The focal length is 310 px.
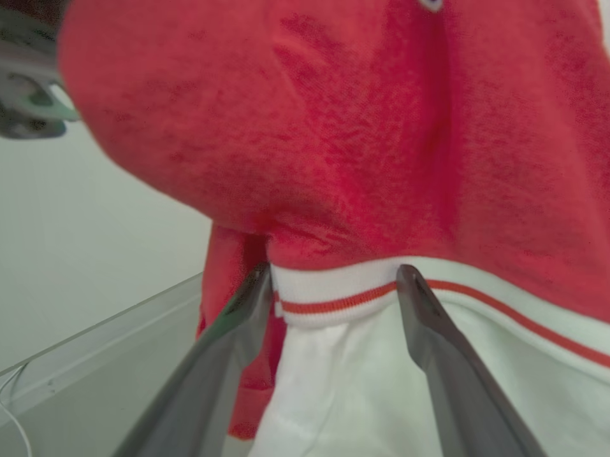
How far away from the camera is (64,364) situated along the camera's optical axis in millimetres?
522

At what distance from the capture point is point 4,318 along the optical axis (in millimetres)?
450

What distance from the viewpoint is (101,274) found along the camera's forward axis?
1.763ft

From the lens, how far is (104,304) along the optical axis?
556 mm

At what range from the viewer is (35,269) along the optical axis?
0.47m

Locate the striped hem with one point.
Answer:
[341,295]

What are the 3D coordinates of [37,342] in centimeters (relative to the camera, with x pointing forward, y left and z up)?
(49.5, 40.9, -17.4)

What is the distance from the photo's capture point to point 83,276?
521 mm

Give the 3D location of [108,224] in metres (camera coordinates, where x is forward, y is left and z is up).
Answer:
(0.521, 0.307, 0.005)

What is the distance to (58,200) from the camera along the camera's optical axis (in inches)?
18.16

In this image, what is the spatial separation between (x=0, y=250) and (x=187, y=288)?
34.8cm

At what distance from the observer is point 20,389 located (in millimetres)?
472
